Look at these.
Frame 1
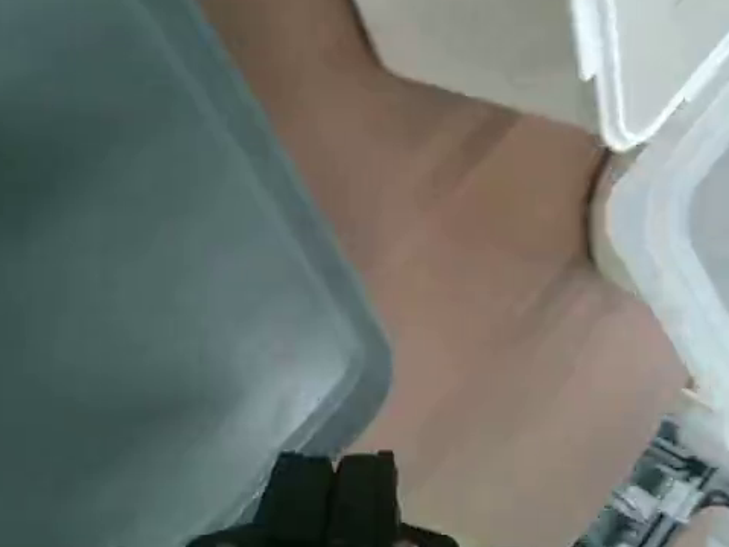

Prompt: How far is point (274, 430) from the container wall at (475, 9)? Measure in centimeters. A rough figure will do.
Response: 19

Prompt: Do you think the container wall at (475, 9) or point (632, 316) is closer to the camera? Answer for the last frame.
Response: container wall at (475, 9)

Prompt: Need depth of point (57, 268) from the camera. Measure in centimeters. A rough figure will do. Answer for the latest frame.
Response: 18

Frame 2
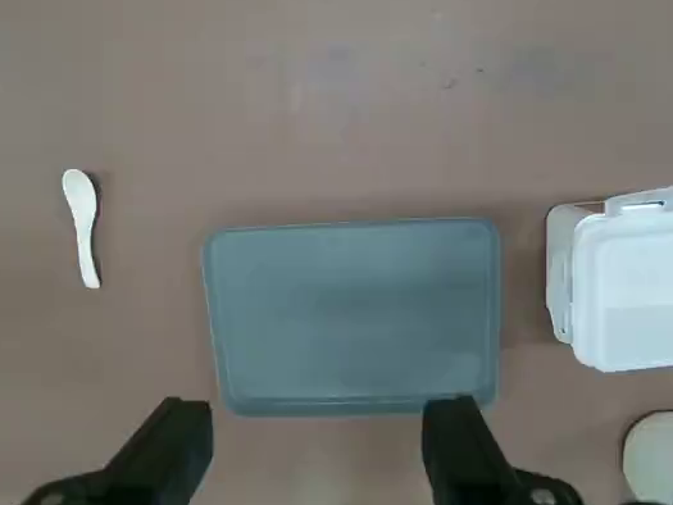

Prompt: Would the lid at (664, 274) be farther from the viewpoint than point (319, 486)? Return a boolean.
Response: False

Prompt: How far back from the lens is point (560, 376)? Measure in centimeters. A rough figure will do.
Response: 61

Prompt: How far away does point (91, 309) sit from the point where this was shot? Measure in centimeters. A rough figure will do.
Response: 63

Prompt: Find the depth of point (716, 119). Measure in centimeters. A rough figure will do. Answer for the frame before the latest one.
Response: 19

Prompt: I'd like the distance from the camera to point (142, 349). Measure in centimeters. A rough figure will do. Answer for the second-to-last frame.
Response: 21

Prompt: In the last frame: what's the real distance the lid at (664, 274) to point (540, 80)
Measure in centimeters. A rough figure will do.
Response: 27

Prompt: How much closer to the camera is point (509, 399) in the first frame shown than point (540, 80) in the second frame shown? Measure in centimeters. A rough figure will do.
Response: 11

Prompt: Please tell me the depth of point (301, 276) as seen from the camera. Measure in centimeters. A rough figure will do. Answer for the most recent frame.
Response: 60

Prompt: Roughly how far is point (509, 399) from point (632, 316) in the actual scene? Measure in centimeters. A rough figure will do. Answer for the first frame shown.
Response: 18

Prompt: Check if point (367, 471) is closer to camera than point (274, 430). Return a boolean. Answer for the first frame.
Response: True

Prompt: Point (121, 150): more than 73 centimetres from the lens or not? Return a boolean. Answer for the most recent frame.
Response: False

